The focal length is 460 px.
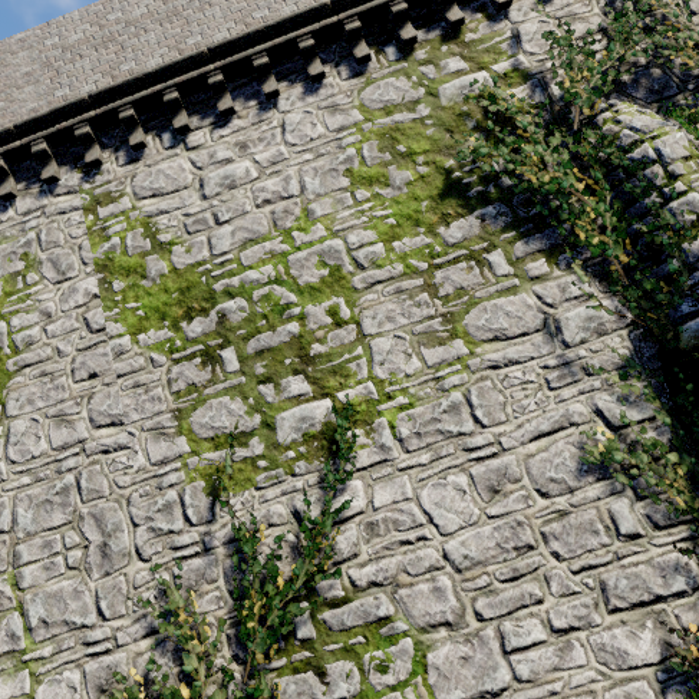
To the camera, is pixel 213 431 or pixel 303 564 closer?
pixel 303 564

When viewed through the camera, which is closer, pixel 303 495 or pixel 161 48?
pixel 303 495

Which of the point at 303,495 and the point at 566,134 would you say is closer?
the point at 303,495

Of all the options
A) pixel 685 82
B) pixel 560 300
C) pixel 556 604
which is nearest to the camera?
pixel 556 604

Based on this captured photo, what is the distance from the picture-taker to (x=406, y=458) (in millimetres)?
7652

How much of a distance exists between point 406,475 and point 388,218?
4485mm

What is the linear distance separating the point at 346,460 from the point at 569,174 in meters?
6.11

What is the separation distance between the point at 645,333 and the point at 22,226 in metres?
11.8

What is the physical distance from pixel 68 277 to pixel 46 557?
5.03m

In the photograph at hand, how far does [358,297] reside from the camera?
8.17 m

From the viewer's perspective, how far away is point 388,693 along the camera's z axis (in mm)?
7098

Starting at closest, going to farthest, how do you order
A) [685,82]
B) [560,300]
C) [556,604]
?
[556,604]
[560,300]
[685,82]

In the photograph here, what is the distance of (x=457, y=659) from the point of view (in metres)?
7.14

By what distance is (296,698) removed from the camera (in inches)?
281

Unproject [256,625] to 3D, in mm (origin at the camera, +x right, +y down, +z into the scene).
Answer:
(-1437, 4088, 7166)

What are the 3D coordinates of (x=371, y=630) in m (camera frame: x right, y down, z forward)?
(0.27, 4.12, 7.25)

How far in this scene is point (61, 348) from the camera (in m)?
8.31

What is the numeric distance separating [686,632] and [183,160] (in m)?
11.2

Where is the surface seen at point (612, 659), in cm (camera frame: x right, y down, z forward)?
(354, 420, 706)

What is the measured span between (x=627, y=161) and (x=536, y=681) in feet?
26.4

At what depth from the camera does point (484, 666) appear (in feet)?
23.3

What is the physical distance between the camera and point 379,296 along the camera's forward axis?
8.16m

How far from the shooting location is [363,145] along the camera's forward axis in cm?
872
